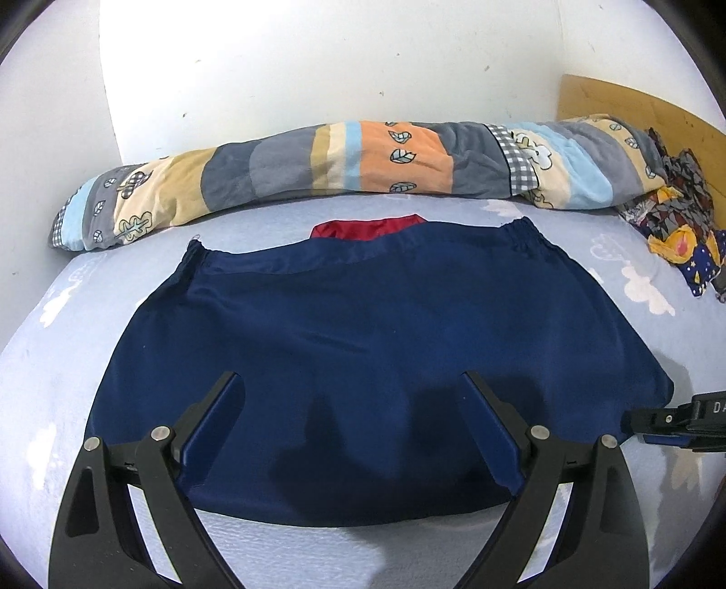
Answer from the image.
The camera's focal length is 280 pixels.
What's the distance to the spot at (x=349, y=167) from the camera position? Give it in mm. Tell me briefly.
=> Measured from the camera, the spot at (x=349, y=167) is 459mm away.
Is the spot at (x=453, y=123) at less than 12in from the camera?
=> No
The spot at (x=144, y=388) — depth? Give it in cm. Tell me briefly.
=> In this image, the depth of the spot at (x=144, y=388) is roughly 19.4cm.
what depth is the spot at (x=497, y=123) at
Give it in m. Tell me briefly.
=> The distance between the lens and the spot at (x=497, y=123) is 0.851m.
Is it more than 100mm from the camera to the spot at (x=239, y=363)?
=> Yes
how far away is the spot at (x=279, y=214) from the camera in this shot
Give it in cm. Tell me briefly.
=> In camera coordinates, the spot at (x=279, y=214) has a depth of 47.9cm.
